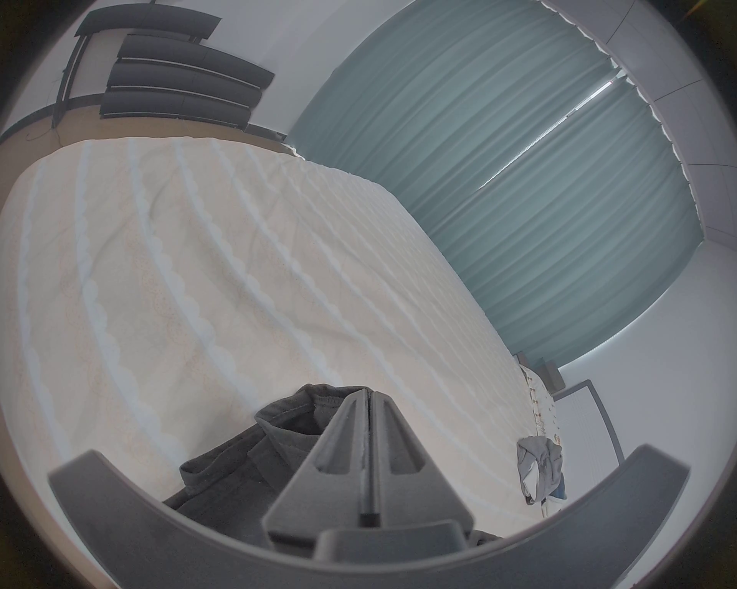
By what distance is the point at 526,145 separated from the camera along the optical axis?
93.3cm

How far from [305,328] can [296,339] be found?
2.1cm

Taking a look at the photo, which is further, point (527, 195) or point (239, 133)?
point (239, 133)

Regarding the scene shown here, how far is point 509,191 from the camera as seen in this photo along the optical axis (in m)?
1.108

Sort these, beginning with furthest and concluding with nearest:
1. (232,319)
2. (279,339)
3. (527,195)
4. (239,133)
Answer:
(239,133) → (527,195) → (279,339) → (232,319)

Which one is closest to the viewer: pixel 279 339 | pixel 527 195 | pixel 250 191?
pixel 279 339

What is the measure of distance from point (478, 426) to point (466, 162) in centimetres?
154.8

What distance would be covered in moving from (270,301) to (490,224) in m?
1.523

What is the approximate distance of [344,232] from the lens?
1.391ft

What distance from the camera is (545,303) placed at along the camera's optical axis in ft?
4.036

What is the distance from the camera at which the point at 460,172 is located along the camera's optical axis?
121.0cm

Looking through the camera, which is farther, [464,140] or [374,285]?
[464,140]

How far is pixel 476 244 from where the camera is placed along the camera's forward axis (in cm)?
133.6

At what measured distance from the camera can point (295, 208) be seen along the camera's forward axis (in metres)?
0.342

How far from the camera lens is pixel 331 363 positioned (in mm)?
221

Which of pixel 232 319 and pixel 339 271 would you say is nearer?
pixel 232 319

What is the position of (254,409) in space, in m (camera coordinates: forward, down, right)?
(0.141, 0.097, -0.095)

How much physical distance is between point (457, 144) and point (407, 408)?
1.633m

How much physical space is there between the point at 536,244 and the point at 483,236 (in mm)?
403

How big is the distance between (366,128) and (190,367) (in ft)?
6.132

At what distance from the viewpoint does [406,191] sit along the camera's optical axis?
4.645 feet

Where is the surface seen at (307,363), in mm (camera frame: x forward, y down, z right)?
(199, 73, -63)

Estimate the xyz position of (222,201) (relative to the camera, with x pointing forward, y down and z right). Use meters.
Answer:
(0.226, -0.131, -0.203)
